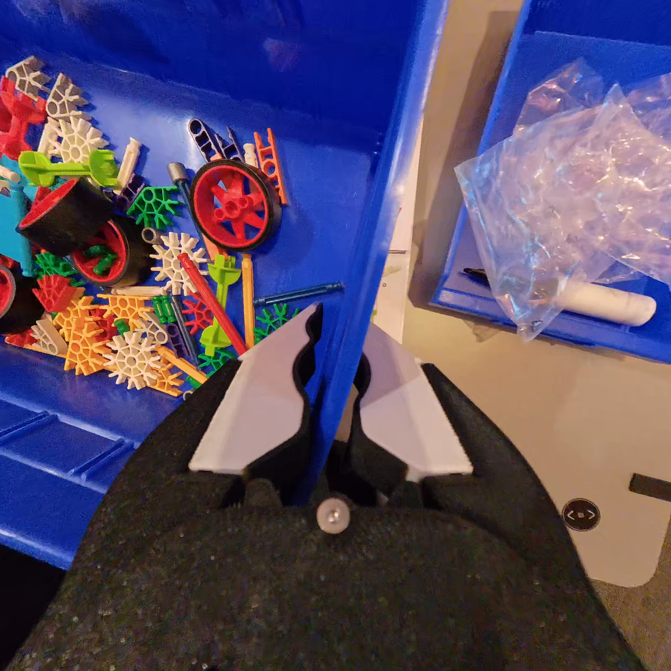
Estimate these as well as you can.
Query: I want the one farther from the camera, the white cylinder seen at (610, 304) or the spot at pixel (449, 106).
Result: The spot at pixel (449, 106).
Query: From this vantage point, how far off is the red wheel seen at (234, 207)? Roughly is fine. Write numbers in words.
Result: Fifteen centimetres.
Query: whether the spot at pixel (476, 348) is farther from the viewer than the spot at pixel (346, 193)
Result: Yes.
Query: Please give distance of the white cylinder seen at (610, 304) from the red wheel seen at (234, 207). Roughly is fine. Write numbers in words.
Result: Thirty-two centimetres.
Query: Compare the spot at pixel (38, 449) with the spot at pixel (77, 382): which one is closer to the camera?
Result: The spot at pixel (38, 449).
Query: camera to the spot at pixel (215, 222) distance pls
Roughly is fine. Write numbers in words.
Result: Sixteen centimetres.
